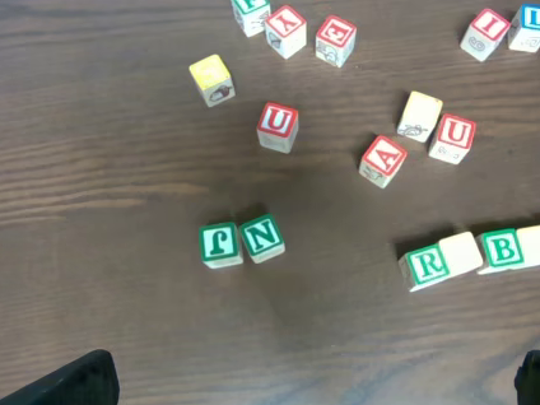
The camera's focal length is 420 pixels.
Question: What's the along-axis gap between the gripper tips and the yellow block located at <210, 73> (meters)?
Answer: Around 0.335 meters to go.

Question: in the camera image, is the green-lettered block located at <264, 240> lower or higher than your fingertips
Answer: The green-lettered block located at <264, 240> is higher in the camera image.

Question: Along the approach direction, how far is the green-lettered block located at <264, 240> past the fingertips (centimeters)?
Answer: Something like 23.0 centimeters.

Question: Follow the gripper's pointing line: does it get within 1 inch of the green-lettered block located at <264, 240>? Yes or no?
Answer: No

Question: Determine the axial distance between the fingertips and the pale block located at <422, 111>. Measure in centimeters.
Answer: About 31.2 centimeters.

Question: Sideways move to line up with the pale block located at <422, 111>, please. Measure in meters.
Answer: Best guess: 0.098 meters right.

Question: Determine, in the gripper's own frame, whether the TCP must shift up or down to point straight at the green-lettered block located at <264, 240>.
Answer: The gripper should go down.

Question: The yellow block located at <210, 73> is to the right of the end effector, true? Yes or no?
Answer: No

